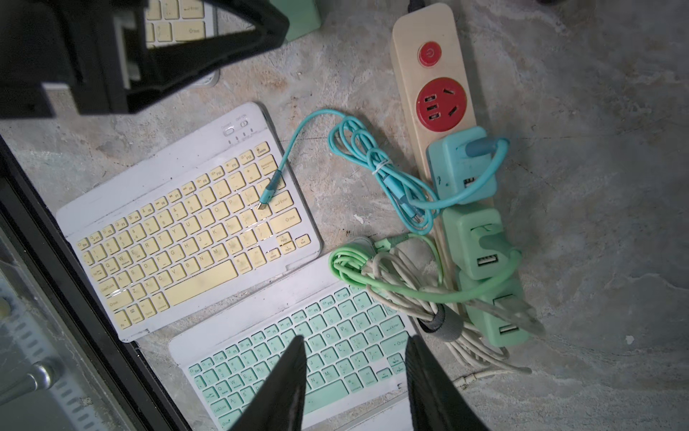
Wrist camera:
Q: Can you tell which is nearer the fingertips, the white keyboard at pixel column 175, row 241 or the cream power strip?
A: the cream power strip
